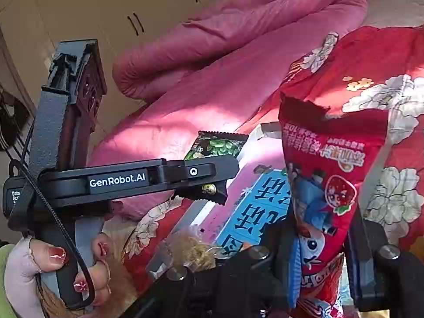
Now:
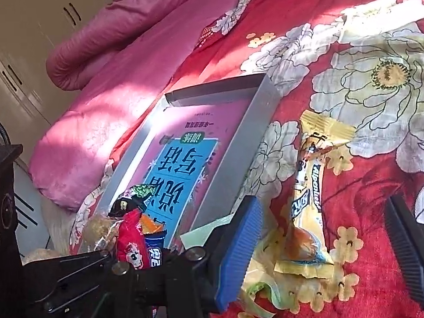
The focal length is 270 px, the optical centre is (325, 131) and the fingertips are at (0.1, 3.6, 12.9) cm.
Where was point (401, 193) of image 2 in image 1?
out of view
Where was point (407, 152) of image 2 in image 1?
out of view
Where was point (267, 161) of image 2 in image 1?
[390, 204]
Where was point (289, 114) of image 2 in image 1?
[406, 162]
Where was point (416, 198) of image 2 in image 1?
out of view
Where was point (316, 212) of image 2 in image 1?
out of view
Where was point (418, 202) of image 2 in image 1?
out of view
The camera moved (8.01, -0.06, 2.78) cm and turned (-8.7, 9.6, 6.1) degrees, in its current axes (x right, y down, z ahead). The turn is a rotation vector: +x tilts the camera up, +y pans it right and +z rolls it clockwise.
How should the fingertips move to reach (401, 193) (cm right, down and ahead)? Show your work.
Match in image 1: out of view, so can't triangulate
Estimated depth ~ 16.7 cm
Right of the camera ~ 4.9 cm
Down from the camera ~ 4.0 cm
From the fingertips = (right, down, depth) - fingertips = (4.9, 4.0, 16.7) - (0.1, 3.6, 12.9) = (4.8, 0.4, 3.8) cm
Between the fingers? no
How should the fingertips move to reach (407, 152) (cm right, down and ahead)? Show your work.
Match in image 1: out of view, so can't triangulate
Estimated depth ~ 18.5 cm
Right of the camera ~ 5.9 cm
Down from the camera ~ 1.5 cm
From the fingertips = (right, down, depth) - fingertips = (5.9, 1.5, 18.5) - (0.1, 3.6, 12.9) = (5.8, -2.1, 5.6) cm
Between the fingers? no
